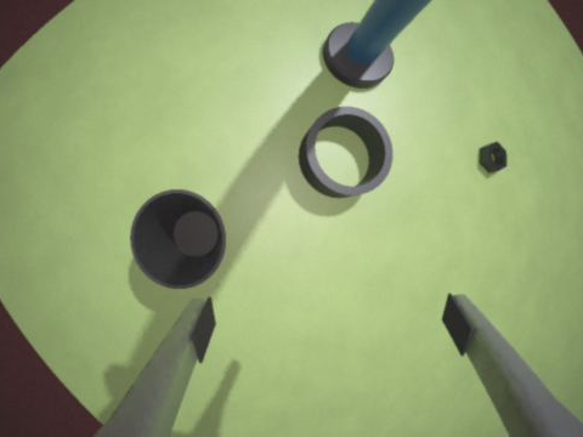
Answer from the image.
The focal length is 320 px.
<question>Could you check which is nearer to the camera, the nut at column 497, row 155 or the cup at column 177, row 239? Return JSON.</question>
<answer>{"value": "cup"}</answer>
<question>which is nearer, the surface at column 256, row 152 or the surface at column 24, row 38
Return JSON.</question>
<answer>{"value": "surface at column 256, row 152"}</answer>
<question>How far back from the lens is the surface at column 395, row 427? Measure in inches. Return JSON.</question>
<answer>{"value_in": 15.0}</answer>
<question>Where along the depth axis is the surface at column 413, row 436, counting from the camera? Measure in inches. Return JSON.</question>
<answer>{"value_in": 15.2}</answer>
<question>What's the camera depth reading for the surface at column 440, row 63? Measure in inches. Return JSON.</question>
<answer>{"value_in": 15.4}</answer>
<question>Checking: how far is the surface at column 205, row 26 from my camera right now? Measure in inches. Return JSON.</question>
<answer>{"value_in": 13.5}</answer>
<question>How far is the surface at column 318, row 344 from where the picture was taken? Measure in inches. Return JSON.</question>
<answer>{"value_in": 14.3}</answer>
<question>Not the pixel distance, the real one: how far is the nut at column 497, row 155 from the surface at column 413, row 436? Measure in inches. Return JSON.</question>
<answer>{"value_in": 17.1}</answer>
